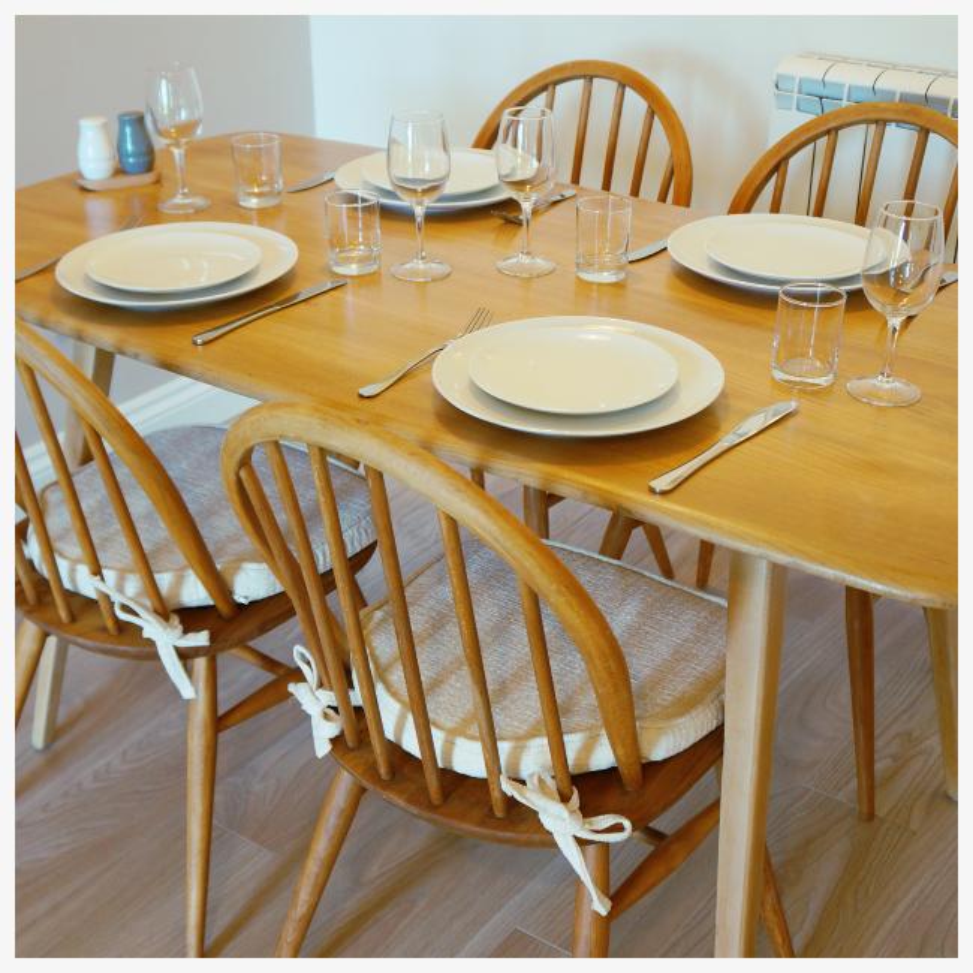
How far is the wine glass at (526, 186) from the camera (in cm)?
157.7
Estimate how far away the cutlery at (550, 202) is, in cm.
190.6
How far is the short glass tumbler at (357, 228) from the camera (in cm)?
167.4
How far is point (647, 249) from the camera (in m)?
1.721
